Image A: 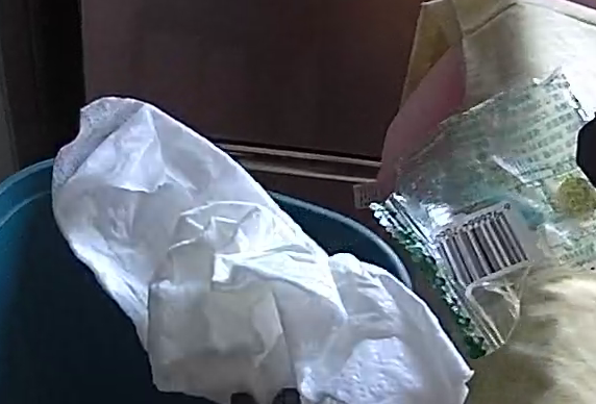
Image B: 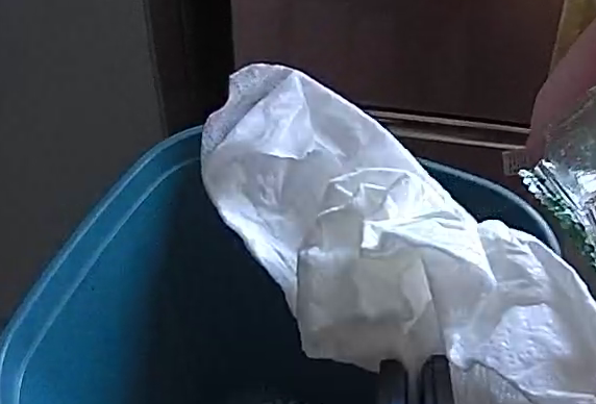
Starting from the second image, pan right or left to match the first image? Right.
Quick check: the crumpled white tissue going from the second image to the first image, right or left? Left.
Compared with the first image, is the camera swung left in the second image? Yes.
